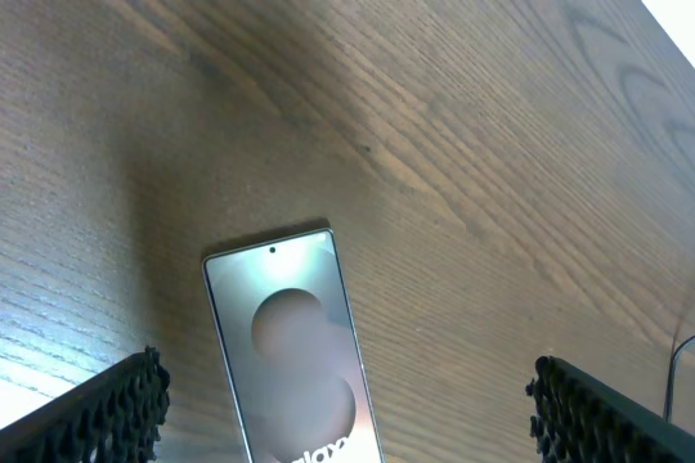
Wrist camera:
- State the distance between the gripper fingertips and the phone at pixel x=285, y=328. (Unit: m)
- 0.150 m
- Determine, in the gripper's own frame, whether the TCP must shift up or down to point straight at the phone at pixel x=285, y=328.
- down
